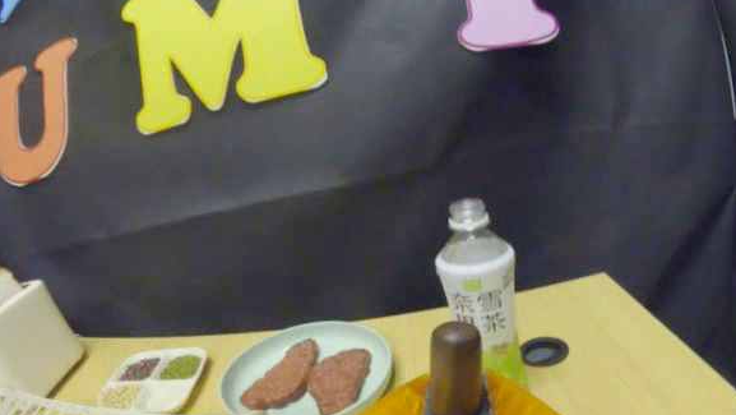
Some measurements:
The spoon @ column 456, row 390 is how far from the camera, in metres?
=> Around 0.093 m.
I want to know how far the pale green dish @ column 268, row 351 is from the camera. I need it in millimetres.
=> I'd estimate 474 mm.
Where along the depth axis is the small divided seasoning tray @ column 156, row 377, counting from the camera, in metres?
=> Depth: 0.455 m.
